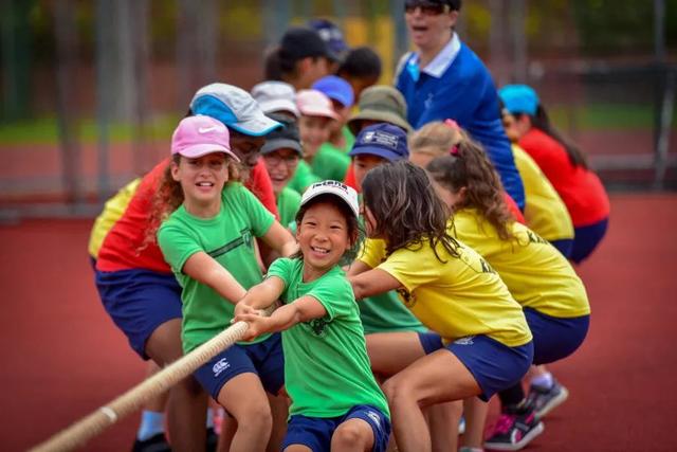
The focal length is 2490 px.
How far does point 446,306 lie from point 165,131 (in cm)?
4251

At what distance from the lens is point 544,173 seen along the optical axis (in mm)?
16422

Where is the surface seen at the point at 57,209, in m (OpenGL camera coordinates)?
(-3.66, 0.22, -32.41)

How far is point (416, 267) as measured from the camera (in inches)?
381

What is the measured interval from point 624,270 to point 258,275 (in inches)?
512

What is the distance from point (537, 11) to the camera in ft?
150

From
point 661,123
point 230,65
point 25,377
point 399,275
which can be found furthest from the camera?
point 230,65

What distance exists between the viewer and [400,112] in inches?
536

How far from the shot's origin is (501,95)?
651 inches

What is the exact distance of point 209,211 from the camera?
33.7 feet

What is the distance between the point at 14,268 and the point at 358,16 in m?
10.4

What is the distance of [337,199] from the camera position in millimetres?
9227

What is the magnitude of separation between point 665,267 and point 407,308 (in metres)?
12.5

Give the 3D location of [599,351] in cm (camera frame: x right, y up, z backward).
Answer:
(178, -86, -1694)

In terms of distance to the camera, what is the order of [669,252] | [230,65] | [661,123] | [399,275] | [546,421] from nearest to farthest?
[399,275] → [546,421] → [669,252] → [661,123] → [230,65]

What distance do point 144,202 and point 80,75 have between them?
49827 millimetres

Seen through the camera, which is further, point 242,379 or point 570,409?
point 570,409

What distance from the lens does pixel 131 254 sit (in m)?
11.3

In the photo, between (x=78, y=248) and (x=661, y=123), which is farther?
(x=661, y=123)

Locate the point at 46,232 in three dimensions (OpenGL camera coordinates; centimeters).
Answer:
(-354, -8, -3009)

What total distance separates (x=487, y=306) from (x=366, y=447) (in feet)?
5.15

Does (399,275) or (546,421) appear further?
(546,421)

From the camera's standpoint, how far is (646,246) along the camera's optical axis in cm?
2567
